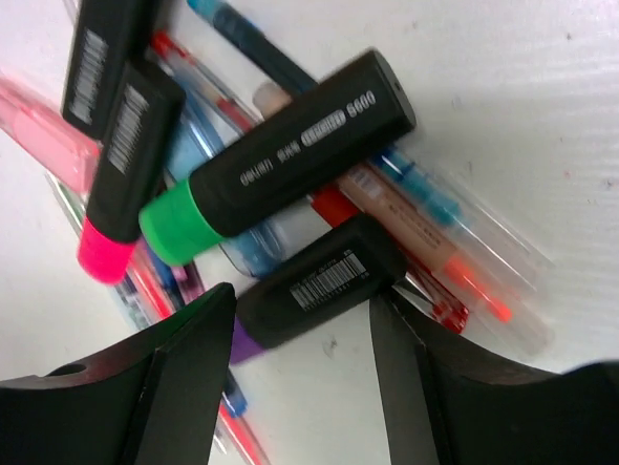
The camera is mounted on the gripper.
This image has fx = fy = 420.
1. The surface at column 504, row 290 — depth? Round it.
about 5 inches
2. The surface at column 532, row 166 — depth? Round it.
about 4 inches
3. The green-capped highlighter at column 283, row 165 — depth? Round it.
about 5 inches
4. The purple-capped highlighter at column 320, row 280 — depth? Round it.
about 5 inches
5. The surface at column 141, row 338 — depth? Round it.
about 4 inches
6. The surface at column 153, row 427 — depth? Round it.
about 3 inches
